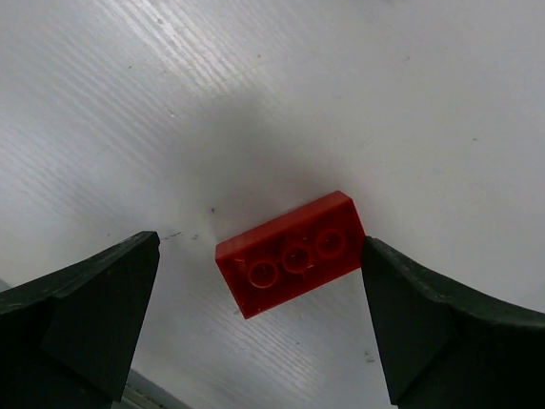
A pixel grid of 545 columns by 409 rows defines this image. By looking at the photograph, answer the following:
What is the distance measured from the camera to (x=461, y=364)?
70 mm

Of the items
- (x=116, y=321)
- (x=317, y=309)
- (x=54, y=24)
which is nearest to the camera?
(x=116, y=321)

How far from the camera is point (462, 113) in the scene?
0.18 meters

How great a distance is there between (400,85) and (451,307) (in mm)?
125

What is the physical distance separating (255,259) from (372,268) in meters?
0.05

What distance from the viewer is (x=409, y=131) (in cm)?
17.9

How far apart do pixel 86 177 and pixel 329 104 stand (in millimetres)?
114

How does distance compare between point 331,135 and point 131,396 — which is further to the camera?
point 131,396

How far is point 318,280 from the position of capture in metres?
0.16

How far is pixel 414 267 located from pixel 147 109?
4.92 inches

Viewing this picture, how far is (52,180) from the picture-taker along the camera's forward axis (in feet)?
0.54

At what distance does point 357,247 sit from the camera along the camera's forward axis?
0.16 meters

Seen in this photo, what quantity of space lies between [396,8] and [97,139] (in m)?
0.14

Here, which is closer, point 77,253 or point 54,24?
point 54,24

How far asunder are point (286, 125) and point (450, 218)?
0.321 feet

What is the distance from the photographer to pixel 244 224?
0.588 feet

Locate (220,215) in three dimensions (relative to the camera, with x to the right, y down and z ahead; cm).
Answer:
(-2.5, 0.5, 17.7)

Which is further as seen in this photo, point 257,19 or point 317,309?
point 317,309

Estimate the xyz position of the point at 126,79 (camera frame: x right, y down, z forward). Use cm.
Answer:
(-6.2, -5.3, 15.8)

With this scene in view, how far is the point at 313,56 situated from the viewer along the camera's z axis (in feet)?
0.54

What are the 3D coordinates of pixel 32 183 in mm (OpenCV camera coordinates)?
(-106, -9, 163)

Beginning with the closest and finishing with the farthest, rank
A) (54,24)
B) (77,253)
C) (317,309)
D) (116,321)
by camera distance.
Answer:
1. (116,321)
2. (54,24)
3. (77,253)
4. (317,309)

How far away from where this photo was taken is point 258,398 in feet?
0.67
